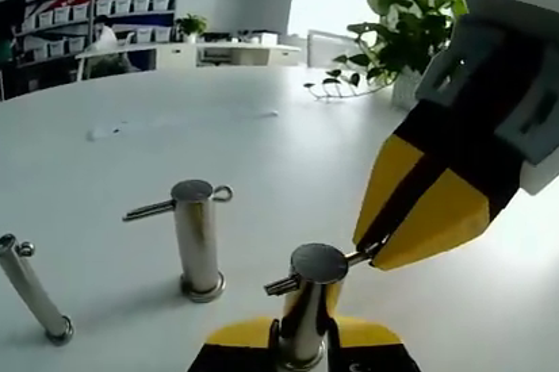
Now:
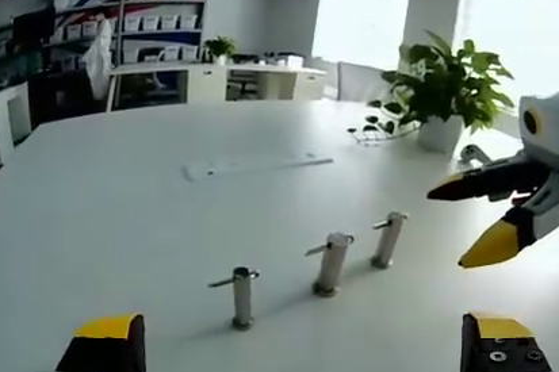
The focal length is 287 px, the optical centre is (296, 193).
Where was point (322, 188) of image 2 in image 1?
[251, 142]
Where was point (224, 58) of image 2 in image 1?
[194, 37]
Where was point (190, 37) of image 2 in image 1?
[163, 18]
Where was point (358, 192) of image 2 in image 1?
[300, 147]
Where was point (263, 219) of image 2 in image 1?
[151, 180]
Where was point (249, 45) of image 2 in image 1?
[223, 24]
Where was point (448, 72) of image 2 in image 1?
[424, 19]
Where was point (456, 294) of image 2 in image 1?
[444, 295]
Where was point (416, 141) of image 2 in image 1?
[389, 100]
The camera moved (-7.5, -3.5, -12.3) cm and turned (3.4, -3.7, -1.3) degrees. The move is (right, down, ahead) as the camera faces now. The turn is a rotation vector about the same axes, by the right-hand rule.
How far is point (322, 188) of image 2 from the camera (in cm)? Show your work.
In image 1: (251, 142)
Lens distortion: small
With the camera's turn undone = (251, 142) rotated by (-3.4, 3.7, 1.3) degrees = (271, 159)
Parallax in x = 271 - 322 = -51 px
Pixels from centre = 271 - 296 = -25 px
Depth = (focal length × move right - pixels from centre × move ahead) / parallax = (287 × (-7.5) - (-25) × (-12.3)) / (-51) = (-2152.5 - 307.5) / (-51) = -2460 / (-51) = 48.2 cm
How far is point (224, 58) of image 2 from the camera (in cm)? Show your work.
In image 1: (194, 37)
Lens distortion: too large to triangulate
Depth ≈ 295.5 cm
